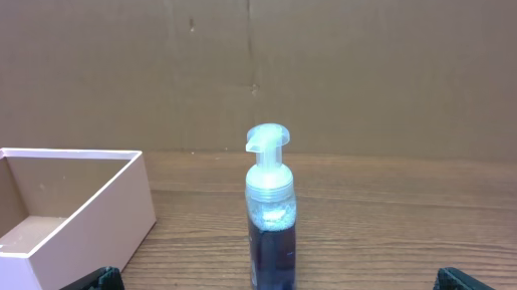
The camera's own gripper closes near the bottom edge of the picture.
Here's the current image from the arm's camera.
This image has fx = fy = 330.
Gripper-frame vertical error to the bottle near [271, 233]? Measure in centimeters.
8.9 centimeters down
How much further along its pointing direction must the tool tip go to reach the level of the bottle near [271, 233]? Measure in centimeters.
14.8 centimeters
